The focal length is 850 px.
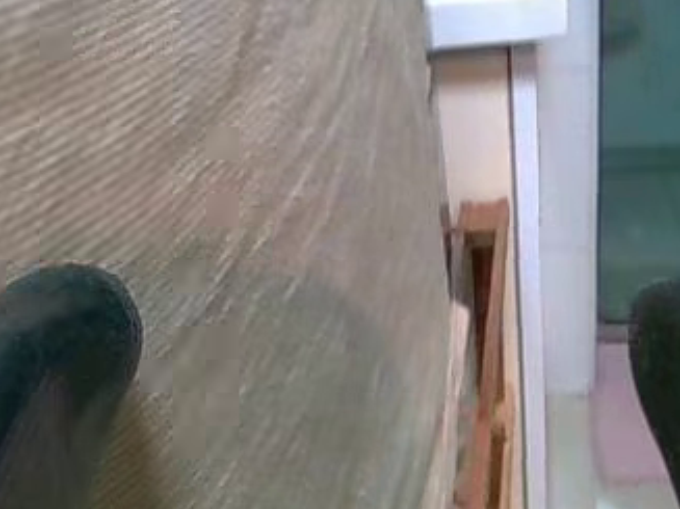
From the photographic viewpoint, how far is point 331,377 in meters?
0.211

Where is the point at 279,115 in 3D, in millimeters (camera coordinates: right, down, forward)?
(-12, -28, 169)

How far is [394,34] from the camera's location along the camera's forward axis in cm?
28.6

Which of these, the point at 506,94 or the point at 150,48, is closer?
the point at 150,48

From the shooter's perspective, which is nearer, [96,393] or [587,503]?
[96,393]

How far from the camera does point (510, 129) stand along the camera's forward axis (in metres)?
0.640

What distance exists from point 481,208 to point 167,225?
1.823 feet

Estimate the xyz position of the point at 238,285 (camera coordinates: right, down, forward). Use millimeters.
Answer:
(-18, 5, 148)

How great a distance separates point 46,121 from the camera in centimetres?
9.7

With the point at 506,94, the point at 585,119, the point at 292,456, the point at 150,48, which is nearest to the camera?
the point at 150,48

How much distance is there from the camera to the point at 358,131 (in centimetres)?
23.5

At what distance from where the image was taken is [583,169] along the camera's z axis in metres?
1.077

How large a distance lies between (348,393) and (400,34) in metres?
0.133

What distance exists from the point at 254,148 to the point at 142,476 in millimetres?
62

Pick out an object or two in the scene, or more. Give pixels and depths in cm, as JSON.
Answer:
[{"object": "beige side panel", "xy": [161, 142], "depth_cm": 12.0}]

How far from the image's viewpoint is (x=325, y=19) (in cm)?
20.3

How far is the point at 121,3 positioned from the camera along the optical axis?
0.109m

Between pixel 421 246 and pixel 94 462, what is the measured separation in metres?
0.262
